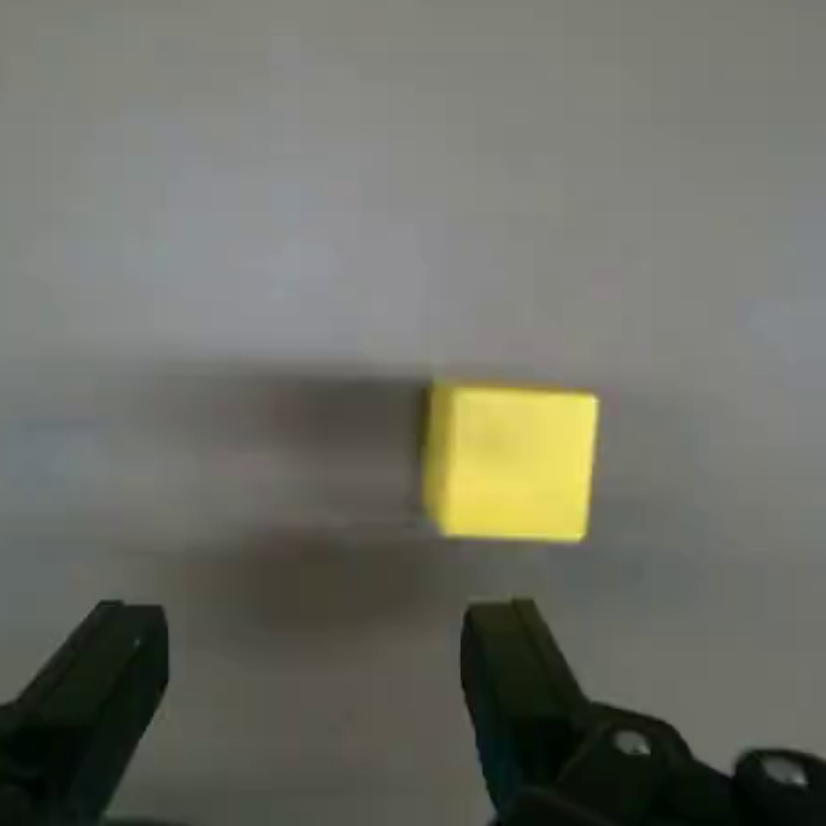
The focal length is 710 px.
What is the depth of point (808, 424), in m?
0.29
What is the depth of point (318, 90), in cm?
26.0
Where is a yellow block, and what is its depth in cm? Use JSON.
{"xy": [508, 461], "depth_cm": 23.1}
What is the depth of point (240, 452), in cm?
27.0
